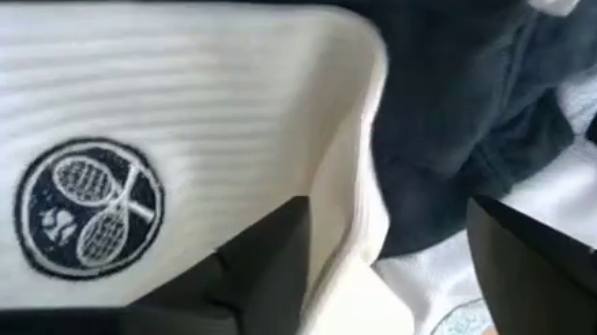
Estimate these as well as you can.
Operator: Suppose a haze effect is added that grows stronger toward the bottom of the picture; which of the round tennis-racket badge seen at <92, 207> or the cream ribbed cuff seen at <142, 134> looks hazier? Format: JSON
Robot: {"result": "the round tennis-racket badge"}
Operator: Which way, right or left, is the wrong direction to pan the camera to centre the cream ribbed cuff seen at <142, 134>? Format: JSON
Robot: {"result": "right"}
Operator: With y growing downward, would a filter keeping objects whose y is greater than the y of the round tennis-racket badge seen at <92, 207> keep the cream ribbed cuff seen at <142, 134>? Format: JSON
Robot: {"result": "no"}
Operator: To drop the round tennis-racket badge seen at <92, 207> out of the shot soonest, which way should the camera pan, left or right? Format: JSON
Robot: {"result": "right"}
